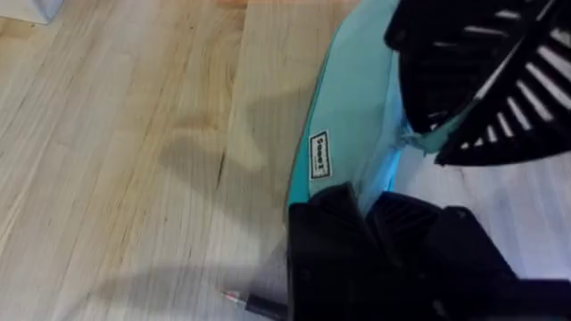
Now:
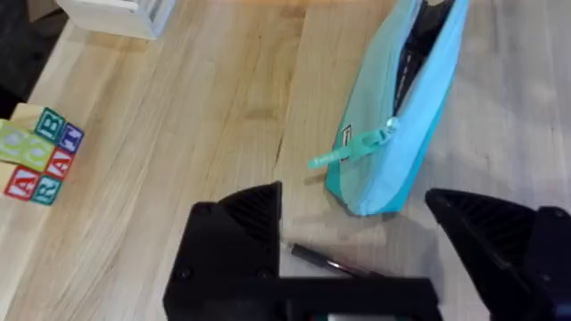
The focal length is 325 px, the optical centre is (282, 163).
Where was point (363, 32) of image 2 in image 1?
[315, 29]
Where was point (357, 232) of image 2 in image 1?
hidden
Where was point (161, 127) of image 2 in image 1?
[50, 140]
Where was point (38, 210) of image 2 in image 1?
out of view
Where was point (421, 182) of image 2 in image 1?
hidden
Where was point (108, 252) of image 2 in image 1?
out of view
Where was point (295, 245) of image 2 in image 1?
[251, 297]
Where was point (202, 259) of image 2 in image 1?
on the gripper
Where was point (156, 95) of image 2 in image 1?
[44, 96]
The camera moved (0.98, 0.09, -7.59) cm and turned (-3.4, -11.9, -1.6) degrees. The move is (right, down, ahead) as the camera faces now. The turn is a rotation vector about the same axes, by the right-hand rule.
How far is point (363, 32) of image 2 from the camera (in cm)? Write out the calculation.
Match in image 1: (315, 29)
Lens distortion: small
With the camera's turn undone = (315, 29) rotated by (3.4, 11.9, 1.6) degrees = (392, 1)
Disparity in y = 1 − 32 = -31 px
Pixels from centre = 1 − 163 = -162 px
Depth = (focal length × move down − pixels from centre × move ahead) ÷ disparity = (325 × 0.09 − (-162) × (-7.59)) ÷ (-31) = (29.25 − 1229.58) ÷ (-31) = -1200.33 ÷ (-31) = 38.7 cm
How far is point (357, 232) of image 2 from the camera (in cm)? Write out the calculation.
Match in image 1: hidden, so can't triangulate
Depth ≈ 31.0 cm
